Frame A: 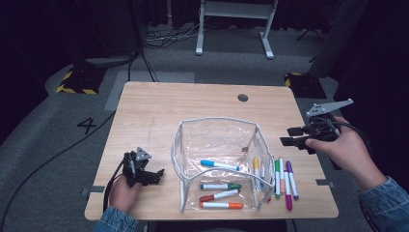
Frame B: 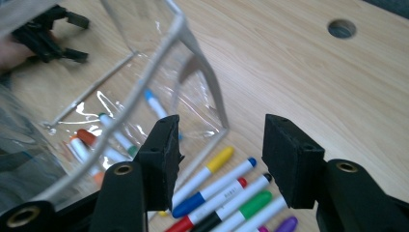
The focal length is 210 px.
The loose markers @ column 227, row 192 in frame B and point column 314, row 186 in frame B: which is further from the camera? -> the loose markers @ column 227, row 192 in frame B
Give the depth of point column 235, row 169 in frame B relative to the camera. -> 292 mm
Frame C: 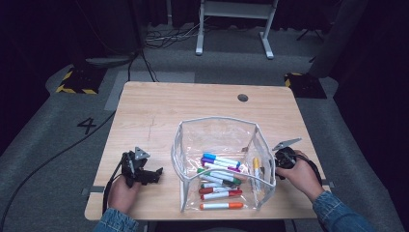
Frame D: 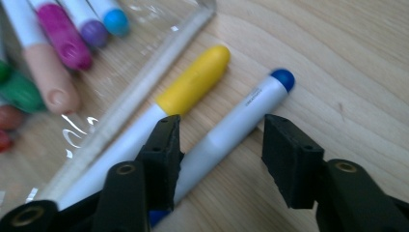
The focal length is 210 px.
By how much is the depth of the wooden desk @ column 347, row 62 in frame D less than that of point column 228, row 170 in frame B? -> 190 mm
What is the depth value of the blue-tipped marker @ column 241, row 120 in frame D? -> 103 mm
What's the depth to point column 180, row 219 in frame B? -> 284 mm
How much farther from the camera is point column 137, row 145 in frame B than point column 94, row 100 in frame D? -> 205 mm
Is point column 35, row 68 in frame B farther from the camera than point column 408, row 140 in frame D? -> yes
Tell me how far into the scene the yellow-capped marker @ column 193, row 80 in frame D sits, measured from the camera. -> 109 mm
